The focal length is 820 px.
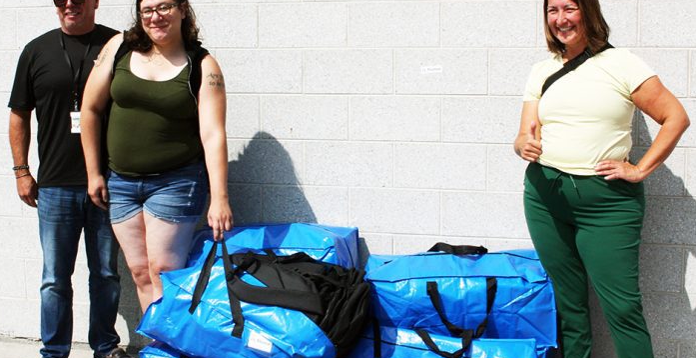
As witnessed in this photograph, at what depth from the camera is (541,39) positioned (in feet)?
11.7

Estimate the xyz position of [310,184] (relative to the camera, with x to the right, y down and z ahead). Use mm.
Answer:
(-180, 26, 3900)

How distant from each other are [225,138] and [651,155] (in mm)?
1639

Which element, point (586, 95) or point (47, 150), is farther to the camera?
point (47, 150)

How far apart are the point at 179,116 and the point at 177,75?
0.55 feet

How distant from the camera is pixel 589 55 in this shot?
3.06 meters

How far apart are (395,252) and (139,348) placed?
1.42 m

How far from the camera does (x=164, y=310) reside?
10.6ft

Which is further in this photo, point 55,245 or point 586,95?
point 55,245

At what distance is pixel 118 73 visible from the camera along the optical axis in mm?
3359

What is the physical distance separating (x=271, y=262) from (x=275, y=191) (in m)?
0.71

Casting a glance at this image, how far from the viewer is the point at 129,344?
13.7ft

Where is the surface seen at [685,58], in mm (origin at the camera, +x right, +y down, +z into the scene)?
(1403, -500, 3444)

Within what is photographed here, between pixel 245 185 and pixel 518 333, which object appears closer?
pixel 518 333

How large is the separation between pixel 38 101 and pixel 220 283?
118cm

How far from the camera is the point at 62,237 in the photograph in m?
3.63

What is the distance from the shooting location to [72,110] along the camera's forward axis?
3.54 metres

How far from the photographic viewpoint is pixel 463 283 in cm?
329

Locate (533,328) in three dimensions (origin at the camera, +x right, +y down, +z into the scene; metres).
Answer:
(0.75, 0.60, 3.31)

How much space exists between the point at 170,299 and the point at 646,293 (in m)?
2.04

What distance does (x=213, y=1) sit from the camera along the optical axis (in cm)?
389
